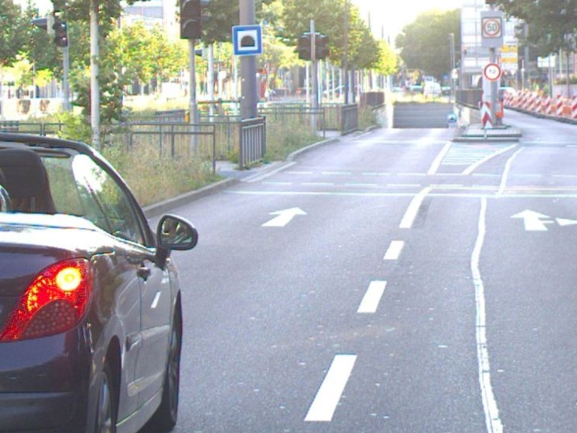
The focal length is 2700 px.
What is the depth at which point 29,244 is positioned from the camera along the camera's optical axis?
903 centimetres

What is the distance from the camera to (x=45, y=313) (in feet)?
29.5

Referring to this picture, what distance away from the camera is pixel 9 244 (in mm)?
8986

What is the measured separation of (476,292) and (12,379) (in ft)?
38.3

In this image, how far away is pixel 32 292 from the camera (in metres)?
8.86

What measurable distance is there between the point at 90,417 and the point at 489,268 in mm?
14473

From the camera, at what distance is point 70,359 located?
29.1 feet

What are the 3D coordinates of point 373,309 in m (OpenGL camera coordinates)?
(0.58, -0.64, -18.63)

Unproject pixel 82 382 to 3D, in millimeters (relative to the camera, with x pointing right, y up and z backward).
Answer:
(-687, -547, -8987)

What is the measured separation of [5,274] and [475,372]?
6.19 m

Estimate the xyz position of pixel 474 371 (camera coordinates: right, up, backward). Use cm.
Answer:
(102, -85, -1490)

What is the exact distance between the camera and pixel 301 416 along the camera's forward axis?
12.7 m

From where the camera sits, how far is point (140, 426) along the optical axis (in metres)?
10.1

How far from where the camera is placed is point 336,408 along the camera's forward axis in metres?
13.0

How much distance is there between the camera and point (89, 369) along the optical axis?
895 cm
